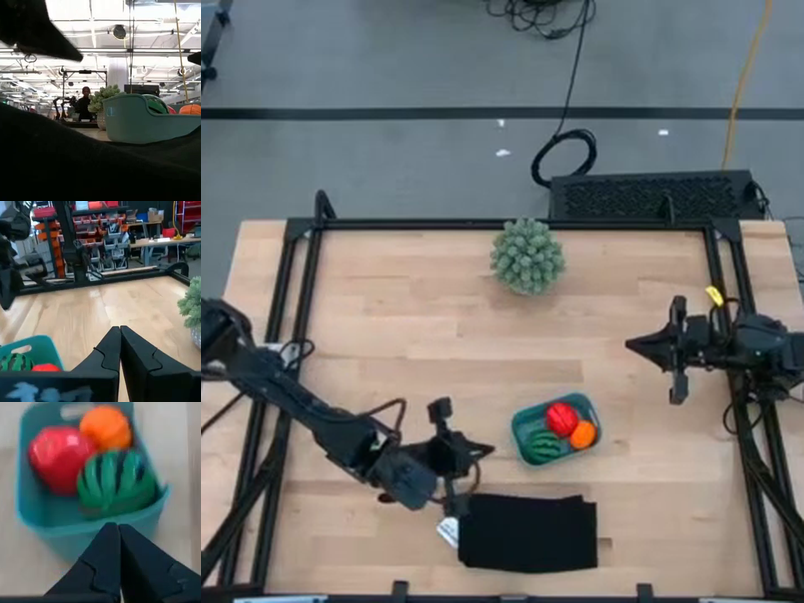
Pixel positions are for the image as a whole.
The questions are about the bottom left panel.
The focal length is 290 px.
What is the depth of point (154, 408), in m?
0.359
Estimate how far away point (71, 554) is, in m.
0.208
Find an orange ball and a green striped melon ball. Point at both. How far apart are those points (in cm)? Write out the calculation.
Orange ball: at (105, 426), depth ≈ 26.2 cm
Green striped melon ball: at (117, 481), depth ≈ 20.9 cm
Offset across the image ≈ 5.2 cm
Depth offset = 26.2 − 20.9 = 5.3 cm
Straight-line distance = √(offset across the image² + depth offset²) = √(5.2² + 5.3²) = 7.4 cm
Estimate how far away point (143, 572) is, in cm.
7.0
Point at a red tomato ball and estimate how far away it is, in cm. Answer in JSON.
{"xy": [59, 457], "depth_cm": 23.9}
